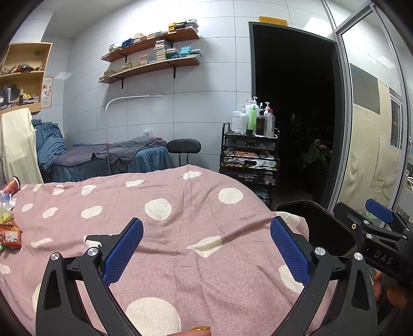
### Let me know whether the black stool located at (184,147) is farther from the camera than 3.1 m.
No

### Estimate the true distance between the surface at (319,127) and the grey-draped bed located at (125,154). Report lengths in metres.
Approximately 2.943 m

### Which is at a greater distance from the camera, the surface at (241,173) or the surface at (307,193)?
The surface at (307,193)

